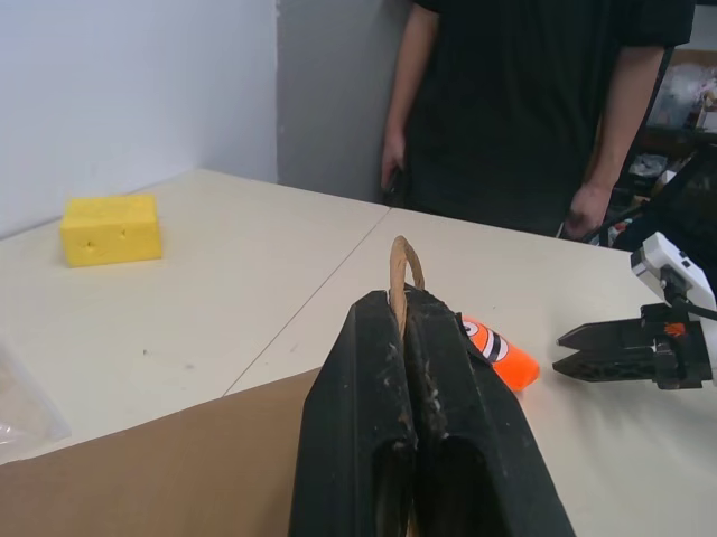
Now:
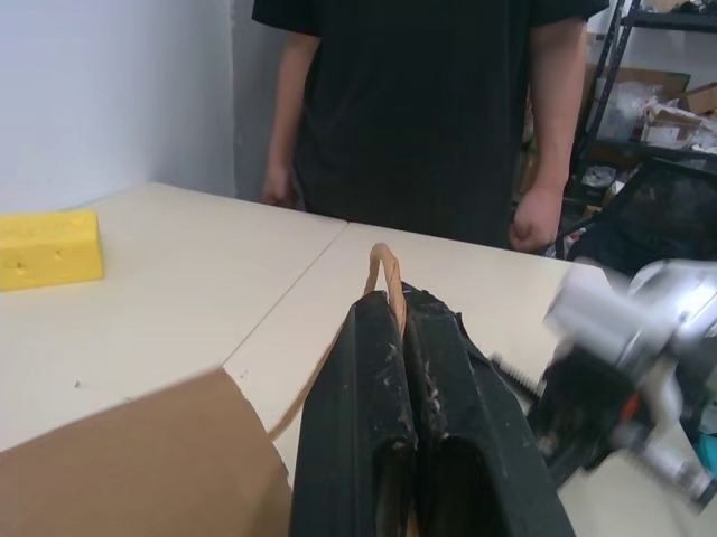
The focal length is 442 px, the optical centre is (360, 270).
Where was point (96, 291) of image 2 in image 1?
[156, 269]
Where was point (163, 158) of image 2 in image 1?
[211, 146]
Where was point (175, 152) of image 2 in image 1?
[223, 140]
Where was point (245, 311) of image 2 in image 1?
[294, 291]
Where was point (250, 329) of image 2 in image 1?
[298, 307]
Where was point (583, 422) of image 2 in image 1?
moved
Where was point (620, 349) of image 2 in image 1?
moved
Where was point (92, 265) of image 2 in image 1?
[152, 245]
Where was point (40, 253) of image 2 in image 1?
[107, 233]
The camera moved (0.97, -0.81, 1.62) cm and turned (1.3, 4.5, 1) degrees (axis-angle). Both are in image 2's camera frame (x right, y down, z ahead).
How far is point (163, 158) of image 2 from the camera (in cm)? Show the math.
Match in image 1: (211, 146)
Lens distortion: small
With the camera's turn undone = (211, 146) rotated by (-1.3, -4.5, -1) degrees = (170, 156)
Shift in x = 170 − 163 = 7 px, too small to triangulate
Depth by eye ≈ 82.1 cm
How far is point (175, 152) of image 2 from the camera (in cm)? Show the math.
Match in image 1: (223, 140)
Lens distortion: small
With the camera's turn undone = (223, 140) rotated by (-1.3, -4.5, -1) degrees = (183, 150)
Shift in x = 183 − 175 = 8 px, too small to triangulate
Depth by eye ≈ 84.5 cm
